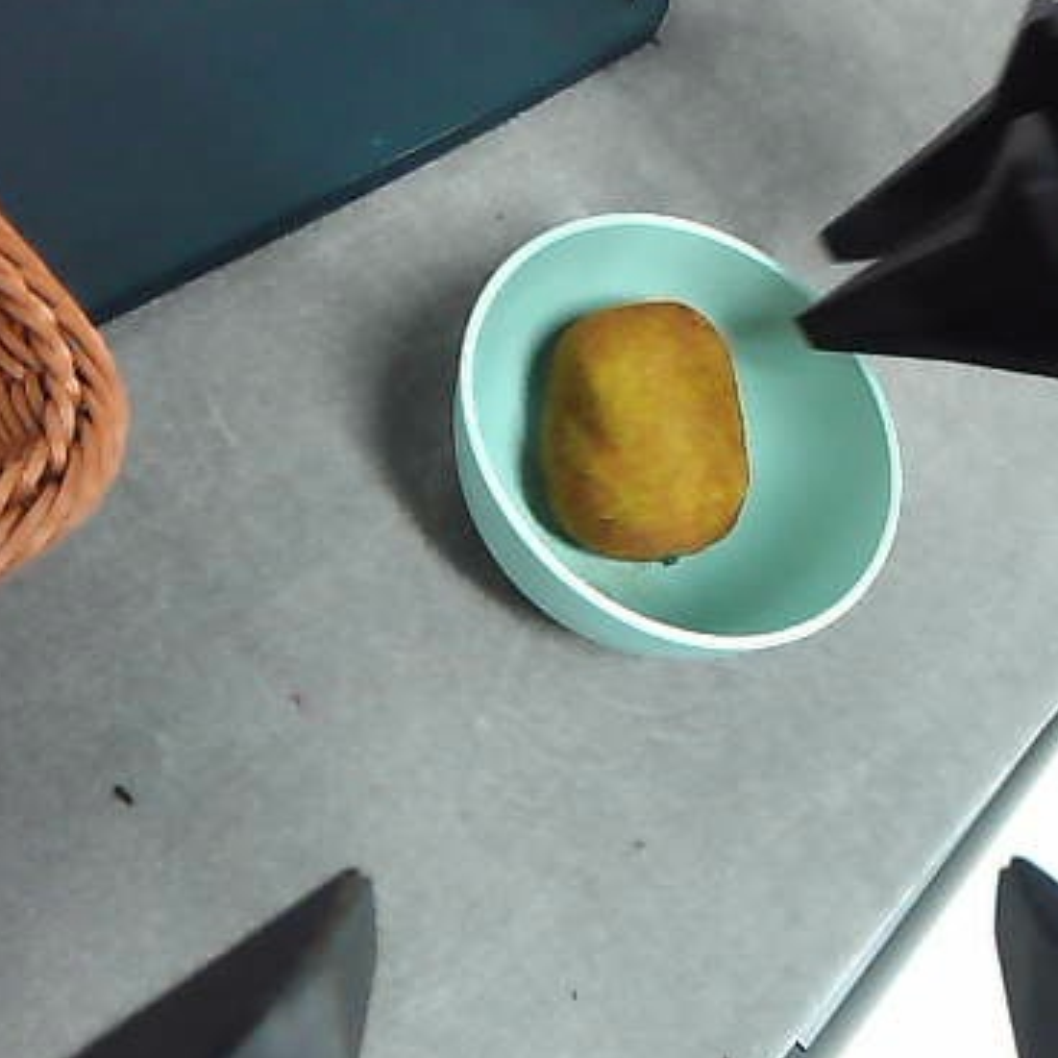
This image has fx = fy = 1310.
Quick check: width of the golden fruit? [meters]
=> 0.053 metres
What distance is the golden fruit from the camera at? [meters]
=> 0.328 metres
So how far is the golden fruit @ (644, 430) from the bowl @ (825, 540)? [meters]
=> 0.061 metres
